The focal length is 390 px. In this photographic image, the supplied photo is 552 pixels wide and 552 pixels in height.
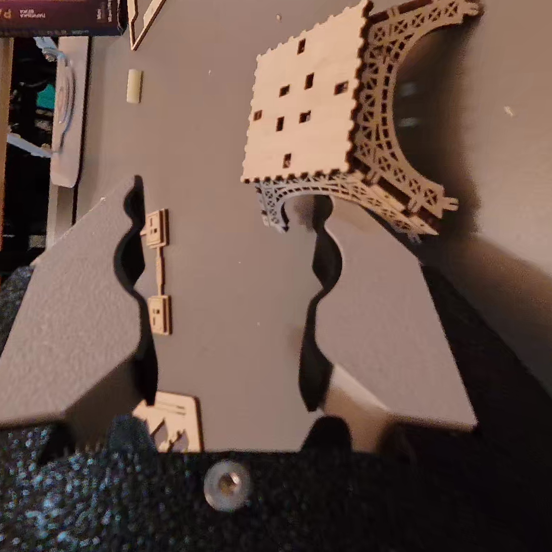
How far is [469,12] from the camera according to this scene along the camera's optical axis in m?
0.104

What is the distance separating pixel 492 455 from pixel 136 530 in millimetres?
51

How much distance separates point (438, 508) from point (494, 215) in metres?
0.081

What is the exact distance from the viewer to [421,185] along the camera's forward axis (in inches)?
4.20

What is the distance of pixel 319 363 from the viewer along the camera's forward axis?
7.6 cm

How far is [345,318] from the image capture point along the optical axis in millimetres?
83

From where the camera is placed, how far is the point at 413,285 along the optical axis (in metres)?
0.093

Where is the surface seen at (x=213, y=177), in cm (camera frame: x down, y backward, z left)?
(-5.8, -21.0, 3.7)

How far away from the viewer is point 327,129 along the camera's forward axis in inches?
4.04

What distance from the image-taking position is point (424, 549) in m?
0.052

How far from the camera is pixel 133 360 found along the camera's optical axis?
2.77 inches

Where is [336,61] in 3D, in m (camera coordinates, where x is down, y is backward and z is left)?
(-0.060, -0.102, -0.016)

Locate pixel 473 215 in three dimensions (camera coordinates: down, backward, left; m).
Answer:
(-0.019, -0.114, -0.054)

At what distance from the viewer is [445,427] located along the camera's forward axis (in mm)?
69
